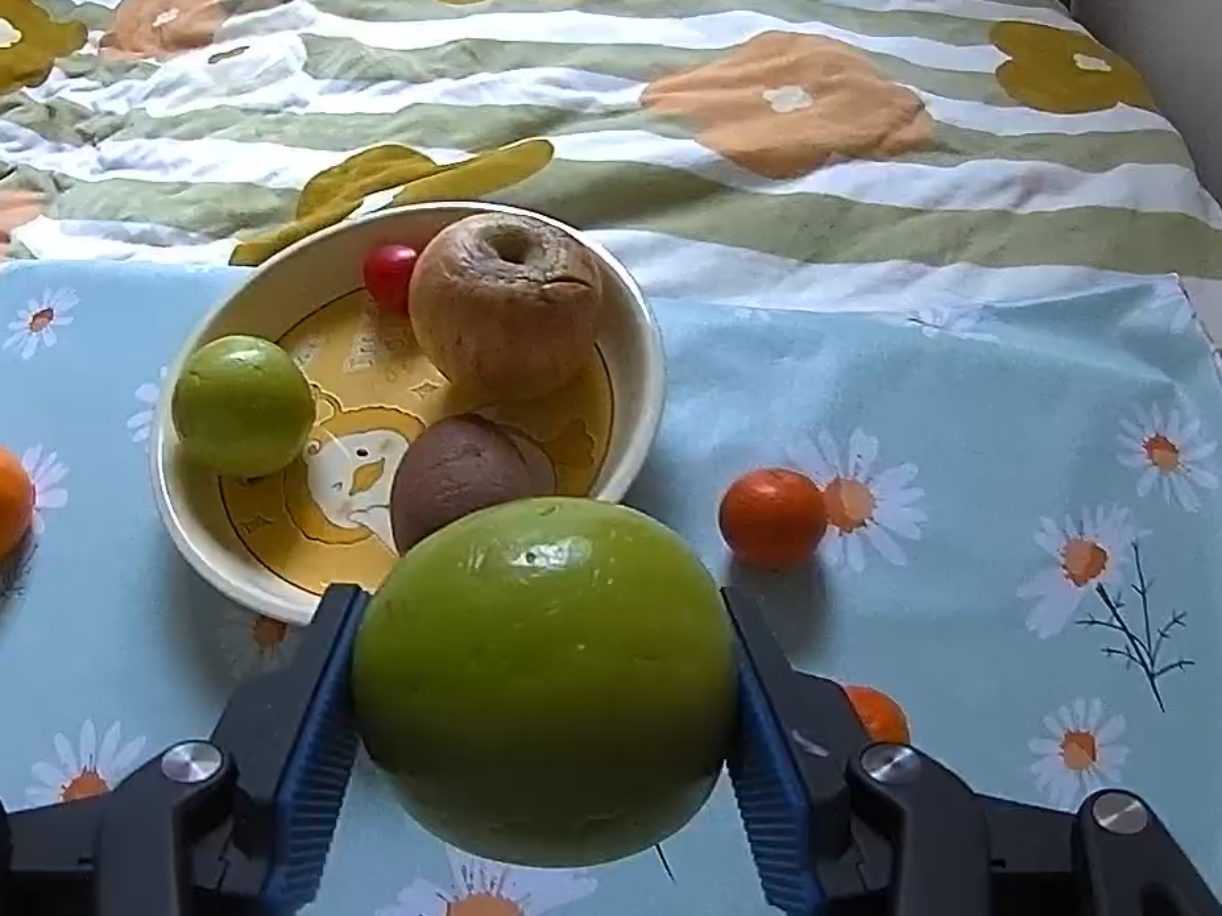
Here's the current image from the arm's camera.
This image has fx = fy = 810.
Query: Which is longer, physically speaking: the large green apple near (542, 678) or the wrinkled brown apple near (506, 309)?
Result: the wrinkled brown apple
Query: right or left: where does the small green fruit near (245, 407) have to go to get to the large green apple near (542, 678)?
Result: right
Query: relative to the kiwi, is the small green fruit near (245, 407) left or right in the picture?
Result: left
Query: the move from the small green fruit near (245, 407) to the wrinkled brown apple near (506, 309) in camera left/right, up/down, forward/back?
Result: right: 9 centimeters, up: 3 centimeters and back: 1 centimeter
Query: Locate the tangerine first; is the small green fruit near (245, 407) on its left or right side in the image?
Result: left
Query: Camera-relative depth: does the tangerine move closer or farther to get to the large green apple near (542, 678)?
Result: closer
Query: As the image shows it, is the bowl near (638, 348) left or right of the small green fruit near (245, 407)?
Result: right
